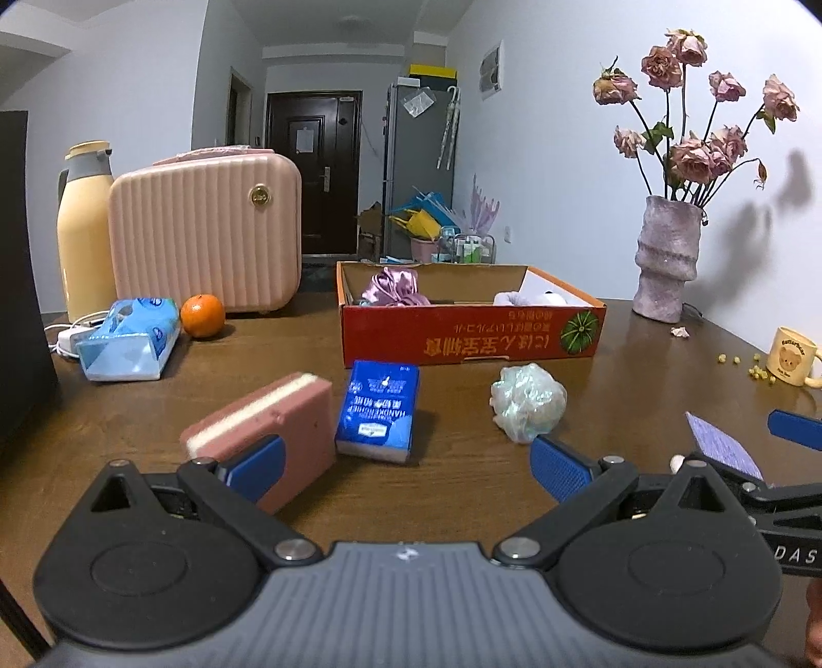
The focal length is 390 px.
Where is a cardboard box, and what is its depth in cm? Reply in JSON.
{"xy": [463, 326], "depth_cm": 41.3}
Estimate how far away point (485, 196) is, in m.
2.282
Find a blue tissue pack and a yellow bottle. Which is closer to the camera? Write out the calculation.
Blue tissue pack: at (380, 397), depth ~ 28.7 cm
Yellow bottle: at (87, 246), depth ~ 44.4 cm
Compare the depths: 28.7 < 44.4
Closer: blue tissue pack
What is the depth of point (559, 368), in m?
0.440
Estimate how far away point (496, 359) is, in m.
0.447
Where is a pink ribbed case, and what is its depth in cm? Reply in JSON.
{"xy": [189, 230], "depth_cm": 46.4}
